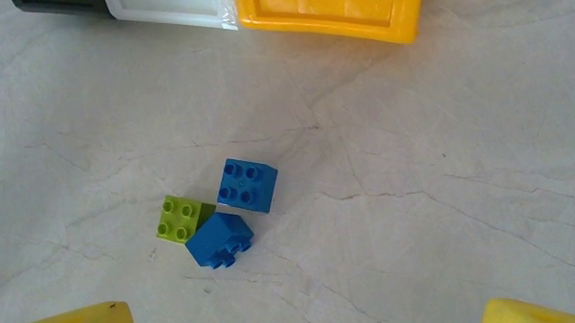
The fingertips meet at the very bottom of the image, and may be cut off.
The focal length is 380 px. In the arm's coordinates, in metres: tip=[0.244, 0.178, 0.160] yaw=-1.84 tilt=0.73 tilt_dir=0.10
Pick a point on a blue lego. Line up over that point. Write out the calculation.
Blue lego: pixel (248, 182)
Going straight down, the gripper lands at: (378, 283)
Offset right in the picture: about -0.080 m
Offset up in the picture: about 0.065 m
Picture right, in the arm's axes = (cos(yaw), sin(yaw)) = (cos(-1.84), sin(-1.84)) = (-0.266, -0.964)
Picture up, in the arm's axes = (-sin(yaw), cos(yaw)) = (0.964, -0.266)
Move = offset right * picture right + offset up * picture up = -0.080 * (-0.266, -0.964) + 0.065 * (0.964, -0.266) = (0.084, 0.060) m
New position = tip + move = (0.244, 0.178) + (0.084, 0.060) = (0.328, 0.238) m
Length of the move = sqrt(0.084^2 + 0.060^2) = 0.103 m
Lined up already (within 0.02 m)? 0.103 >= 0.02, so no
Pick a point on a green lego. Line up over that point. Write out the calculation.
Green lego: pixel (183, 216)
Going straight down, the gripper lands at: (378, 283)
Offset right in the picture: about -0.127 m
Offset up in the picture: about 0.045 m
Picture right, in the arm's axes = (cos(yaw), sin(yaw)) = (cos(-1.84), sin(-1.84)) = (-0.266, -0.964)
Picture up, in the arm's axes = (-sin(yaw), cos(yaw)) = (0.964, -0.266)
Move = offset right * picture right + offset up * picture up = -0.127 * (-0.266, -0.964) + 0.045 * (0.964, -0.266) = (0.077, 0.110) m
New position = tip + move = (0.244, 0.178) + (0.077, 0.110) = (0.321, 0.288) m
Length of the move = sqrt(0.077^2 + 0.110^2) = 0.134 m
Lined up already (within 0.02 m)? 0.134 >= 0.02, so no
